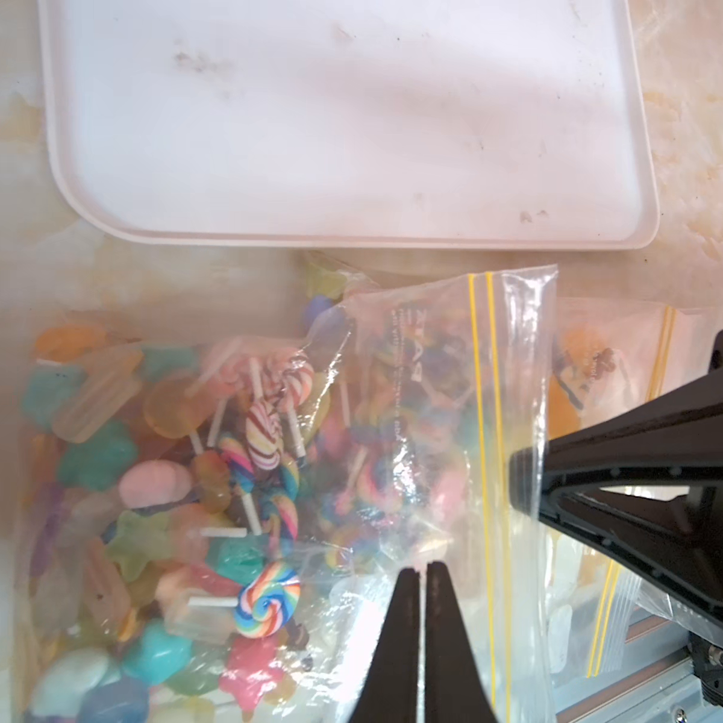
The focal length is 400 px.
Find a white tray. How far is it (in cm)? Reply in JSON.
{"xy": [440, 124], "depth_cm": 25.5}
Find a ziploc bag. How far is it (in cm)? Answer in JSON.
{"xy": [250, 473], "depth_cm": 15.4}
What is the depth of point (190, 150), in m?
0.197
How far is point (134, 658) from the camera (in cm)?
13.9
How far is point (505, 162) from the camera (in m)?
0.274
